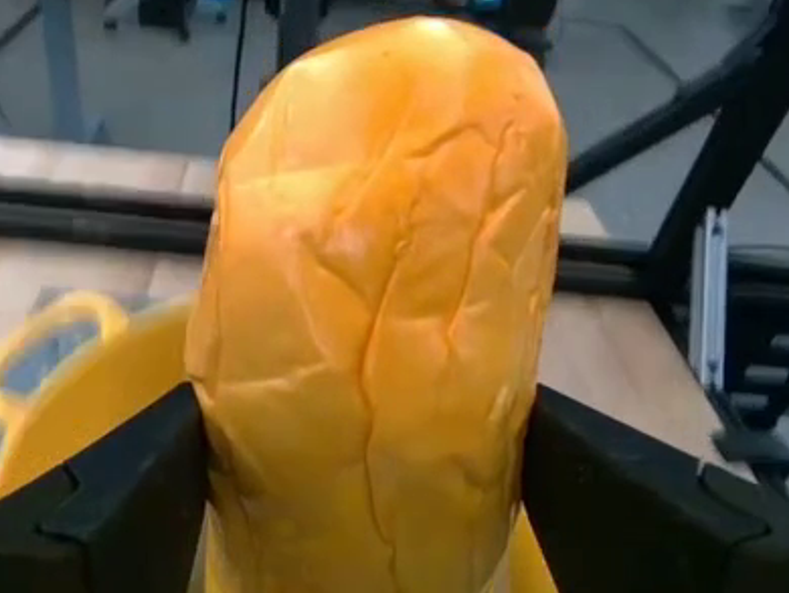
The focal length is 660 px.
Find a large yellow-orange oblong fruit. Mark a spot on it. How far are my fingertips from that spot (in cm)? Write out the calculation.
Where the fingertips would meet: at (365, 418), depth ≈ 11.0 cm
Large yellow-orange oblong fruit: at (383, 318), depth ≈ 8.3 cm
Forward = object depth − fingertip depth = 8.3 − 11.0 = -2.7 cm
Right of the fingertips ≈ 0.0 cm
Down from the fingertips ≈ -1.7 cm
Distance = √(forward² + right² + down²) = √((-2.7)² + 0.0² + (-1.7)²) = 3.2 cm
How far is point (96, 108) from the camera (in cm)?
265.2
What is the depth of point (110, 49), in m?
3.14
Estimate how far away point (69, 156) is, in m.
0.71
